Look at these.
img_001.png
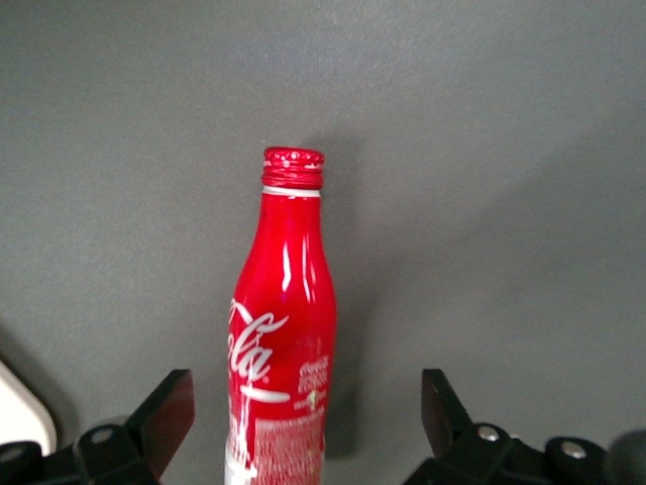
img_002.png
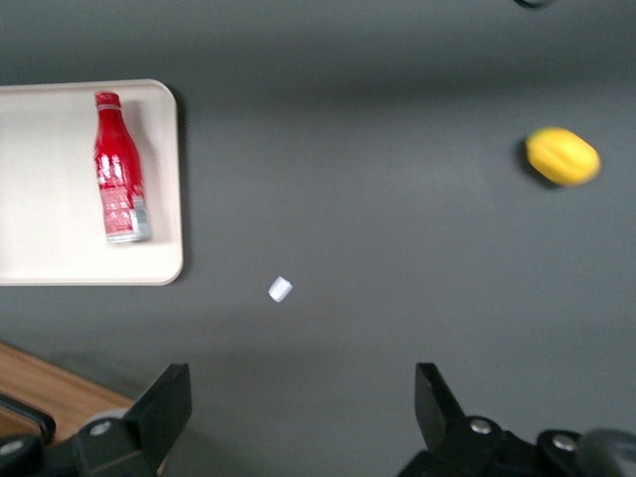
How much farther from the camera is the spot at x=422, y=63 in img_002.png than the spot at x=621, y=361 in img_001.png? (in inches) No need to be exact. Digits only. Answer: 10
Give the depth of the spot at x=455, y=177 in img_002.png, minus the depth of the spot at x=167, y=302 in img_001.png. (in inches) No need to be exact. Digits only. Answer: 11
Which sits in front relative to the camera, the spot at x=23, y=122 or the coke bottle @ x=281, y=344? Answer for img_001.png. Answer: coke bottle @ x=281, y=344
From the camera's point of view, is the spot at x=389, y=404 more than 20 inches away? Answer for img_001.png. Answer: no
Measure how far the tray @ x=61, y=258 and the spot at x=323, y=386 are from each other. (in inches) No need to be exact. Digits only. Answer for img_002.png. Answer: 16
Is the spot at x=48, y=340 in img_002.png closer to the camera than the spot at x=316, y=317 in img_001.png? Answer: no
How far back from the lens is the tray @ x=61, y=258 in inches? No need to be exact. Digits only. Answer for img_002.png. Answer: 21
